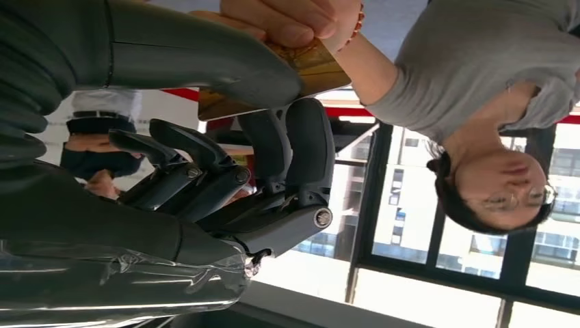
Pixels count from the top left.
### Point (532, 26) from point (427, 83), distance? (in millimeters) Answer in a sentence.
The real-world distance between point (532, 26) and point (427, 83) is approximately 181mm.

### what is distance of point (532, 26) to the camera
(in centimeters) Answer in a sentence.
Point (532, 26) lies at roughly 48.6cm from the camera.

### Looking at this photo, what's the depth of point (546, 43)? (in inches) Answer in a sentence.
The distance from the camera to point (546, 43) is 19.1in.

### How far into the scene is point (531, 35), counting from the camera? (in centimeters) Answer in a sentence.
The range from the camera to point (531, 35) is 48.4cm.

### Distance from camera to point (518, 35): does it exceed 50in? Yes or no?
No

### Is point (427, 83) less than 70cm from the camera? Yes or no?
Yes

